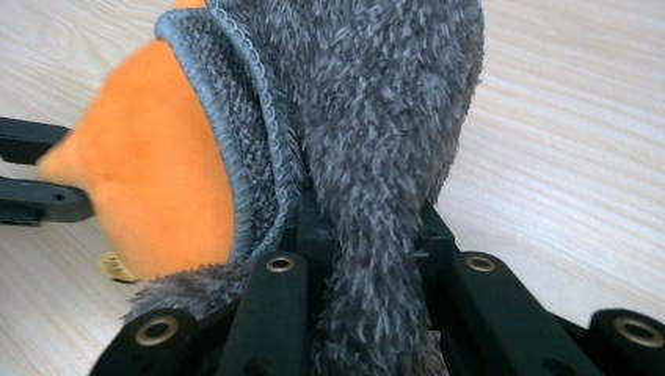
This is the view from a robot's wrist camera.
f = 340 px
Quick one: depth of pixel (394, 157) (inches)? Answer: Maybe 2.7in.
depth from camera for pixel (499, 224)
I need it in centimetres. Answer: Its depth is about 18.0cm.
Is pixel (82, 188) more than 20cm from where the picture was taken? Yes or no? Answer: no
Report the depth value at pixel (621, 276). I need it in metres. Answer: 0.162m, roughly.
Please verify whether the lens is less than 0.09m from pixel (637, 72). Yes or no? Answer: no
